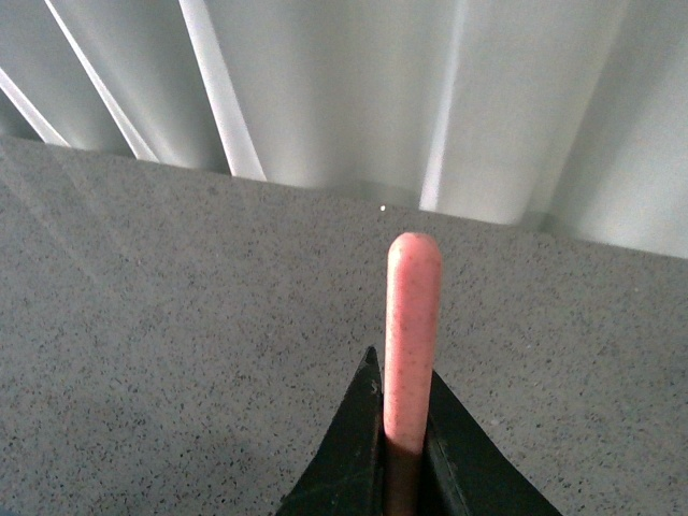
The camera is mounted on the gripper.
Depth estimate for the chopstick at (411, 333), please. A rough figure will do.
Its depth is about 3 in.
The surface at (554, 89): less than 5.7 in from camera? (Y/N)
N
How far off is the surface at (28, 240) from whoever took this picture? A rough figure will do.
Roughly 16 in.
Ranking the surface at (441, 62) and the surface at (396, 499) by distance from the camera, which comes out farther?
My answer is the surface at (441, 62).
How far away does the surface at (471, 333) sit from the point where this was shot? A rough figure will do.
The surface at (471, 333) sits about 12 in away.
For this image, determine the depth of the surface at (295, 443). A rough figure will do.
Approximately 11 in.
what depth is the surface at (568, 305) at
A rough figure will do.
Somewhere near 13 in.
Estimate, in the real 3D scene, the distance from the surface at (568, 305) to the surface at (396, 499). A rough figure will do.
roughly 12 in
